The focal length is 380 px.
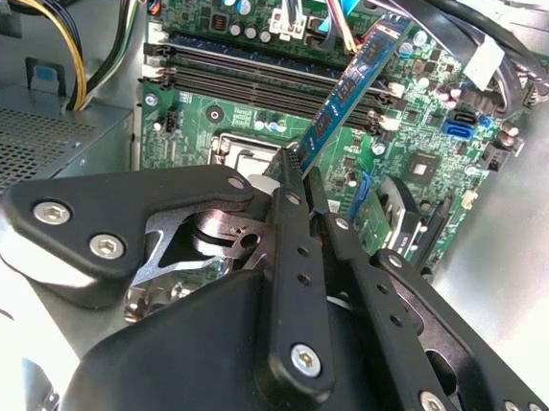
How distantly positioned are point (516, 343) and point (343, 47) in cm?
20.0

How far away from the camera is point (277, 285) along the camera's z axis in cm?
8.2

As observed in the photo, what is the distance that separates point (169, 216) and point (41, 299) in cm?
3.6

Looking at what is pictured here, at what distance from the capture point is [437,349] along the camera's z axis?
0.101 metres

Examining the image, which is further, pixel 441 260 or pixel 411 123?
pixel 441 260

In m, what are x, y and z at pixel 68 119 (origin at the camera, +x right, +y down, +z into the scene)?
(-0.129, -0.054, 0.232)

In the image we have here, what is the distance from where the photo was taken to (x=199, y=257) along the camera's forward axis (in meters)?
0.119

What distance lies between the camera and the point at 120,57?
232mm

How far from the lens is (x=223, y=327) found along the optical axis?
74mm

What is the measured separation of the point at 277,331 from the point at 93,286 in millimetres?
35

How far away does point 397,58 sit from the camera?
231 mm

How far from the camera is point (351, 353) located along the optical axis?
8.3cm

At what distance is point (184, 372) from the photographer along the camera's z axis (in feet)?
0.203

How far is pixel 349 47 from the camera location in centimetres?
19.9

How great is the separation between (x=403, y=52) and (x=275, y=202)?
0.153 meters

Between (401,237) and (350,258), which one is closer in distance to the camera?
(350,258)

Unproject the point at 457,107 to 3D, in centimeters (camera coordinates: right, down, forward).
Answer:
(11.6, -6.2, 24.3)

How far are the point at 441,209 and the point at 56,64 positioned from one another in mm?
286

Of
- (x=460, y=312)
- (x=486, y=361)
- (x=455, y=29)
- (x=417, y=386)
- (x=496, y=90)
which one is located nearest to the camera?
(x=417, y=386)

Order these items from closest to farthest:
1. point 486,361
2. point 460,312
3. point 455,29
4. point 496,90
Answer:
point 486,361
point 455,29
point 496,90
point 460,312

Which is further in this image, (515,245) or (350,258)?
(515,245)

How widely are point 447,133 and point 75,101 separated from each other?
24.0 cm

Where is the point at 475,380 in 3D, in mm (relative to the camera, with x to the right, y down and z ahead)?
(47, 41, 89)
